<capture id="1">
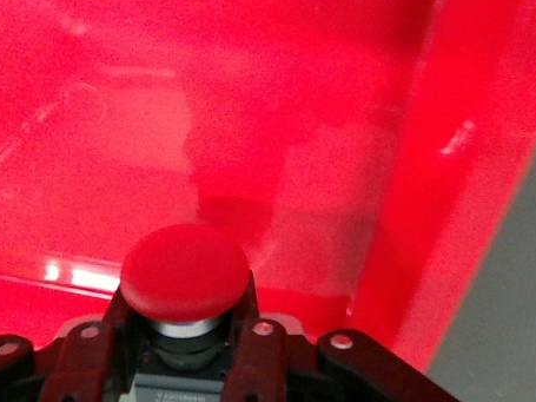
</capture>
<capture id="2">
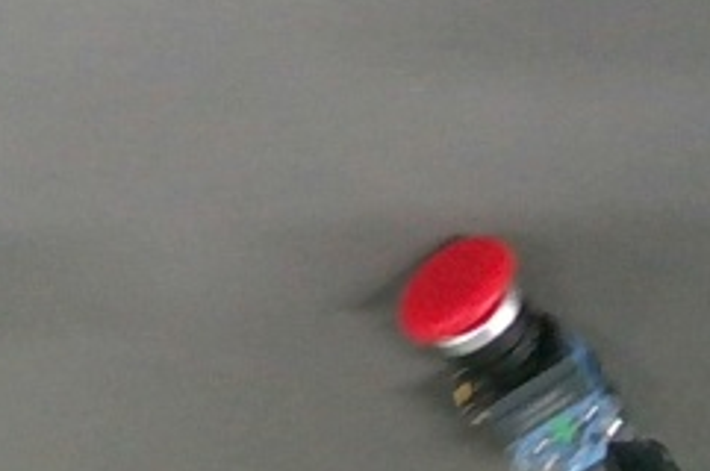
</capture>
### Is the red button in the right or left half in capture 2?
right

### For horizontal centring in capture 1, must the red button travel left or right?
right

